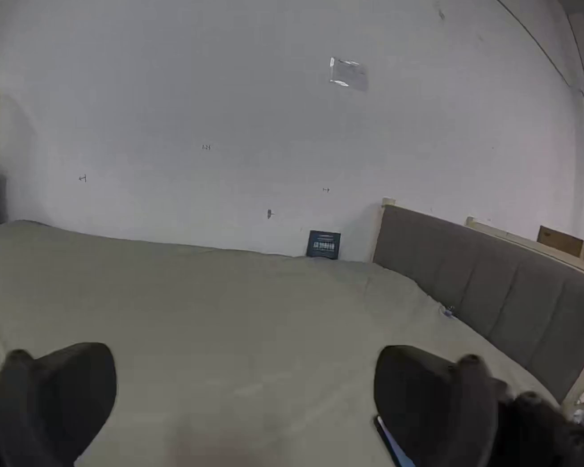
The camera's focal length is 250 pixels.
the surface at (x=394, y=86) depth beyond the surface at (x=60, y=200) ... 11.8 inches
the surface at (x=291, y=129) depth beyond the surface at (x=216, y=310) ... 21.2 inches
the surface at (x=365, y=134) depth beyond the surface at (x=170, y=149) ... 8.4 inches
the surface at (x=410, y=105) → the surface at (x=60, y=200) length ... 79.0 inches
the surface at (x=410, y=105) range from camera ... 50.1 inches
